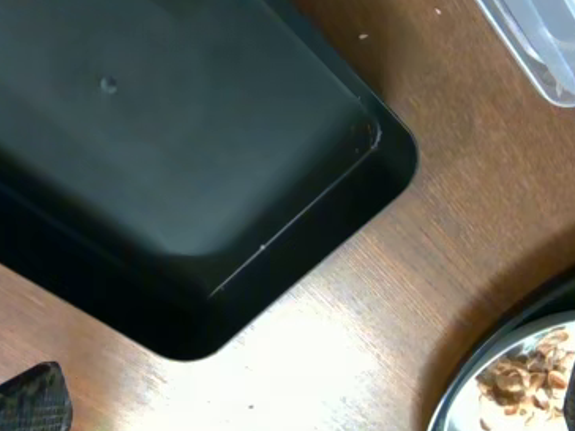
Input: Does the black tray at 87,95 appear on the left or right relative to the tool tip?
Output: Should be left.
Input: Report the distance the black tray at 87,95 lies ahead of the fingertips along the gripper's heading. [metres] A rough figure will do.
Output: The black tray at 87,95 is 0.19 metres ahead.
